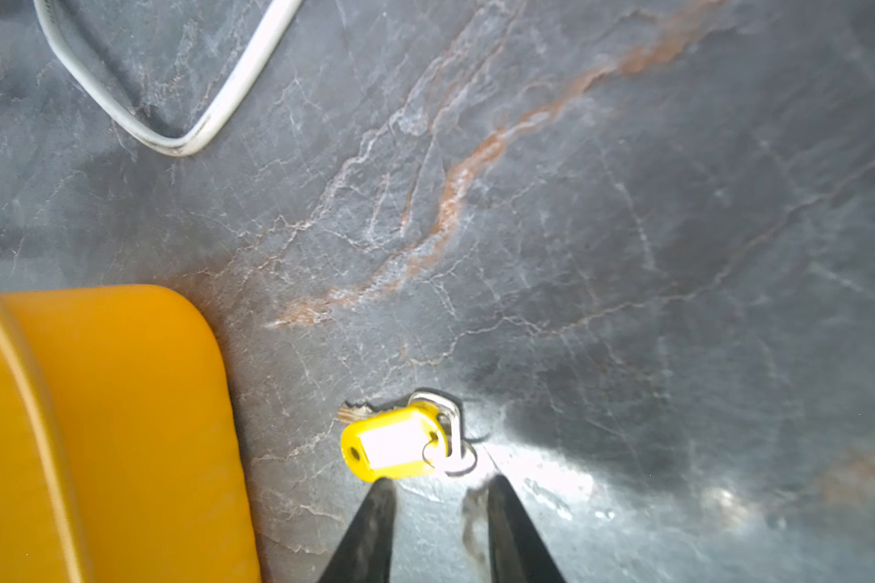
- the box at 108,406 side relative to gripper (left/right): left
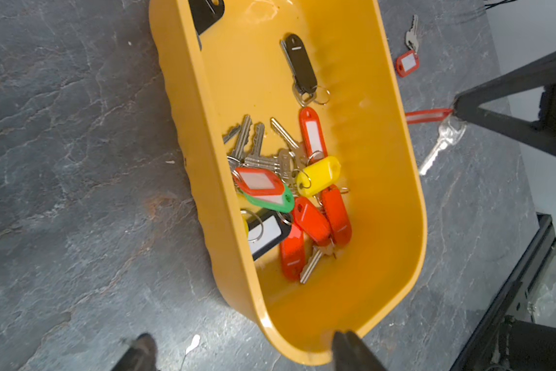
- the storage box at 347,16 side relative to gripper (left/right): right
